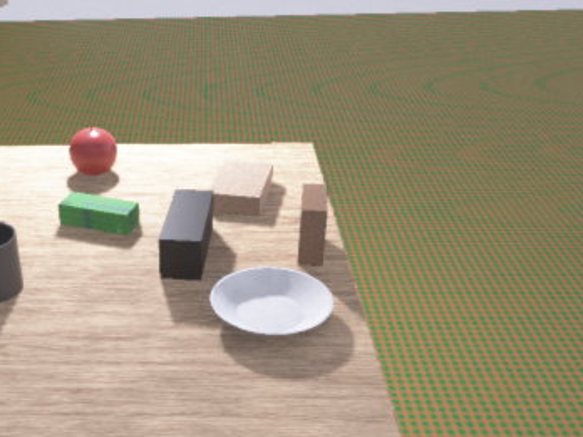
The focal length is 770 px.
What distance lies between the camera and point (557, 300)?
2346 mm

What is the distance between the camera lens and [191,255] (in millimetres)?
975

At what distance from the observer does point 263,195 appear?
3.892 ft

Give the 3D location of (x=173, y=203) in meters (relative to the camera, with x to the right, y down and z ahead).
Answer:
(-0.161, -0.021, 1.055)

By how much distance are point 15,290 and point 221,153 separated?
0.529 m

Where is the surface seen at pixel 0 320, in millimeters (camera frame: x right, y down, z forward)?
(-347, 121, 885)

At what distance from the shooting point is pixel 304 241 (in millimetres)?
1024

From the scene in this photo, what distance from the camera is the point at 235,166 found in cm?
124.2

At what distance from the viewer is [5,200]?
3.839 feet

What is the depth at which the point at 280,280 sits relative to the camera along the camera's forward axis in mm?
976

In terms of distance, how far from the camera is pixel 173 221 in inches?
39.65

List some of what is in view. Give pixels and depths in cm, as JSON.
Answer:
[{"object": "plate", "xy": [272, 300], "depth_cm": 95.4}]
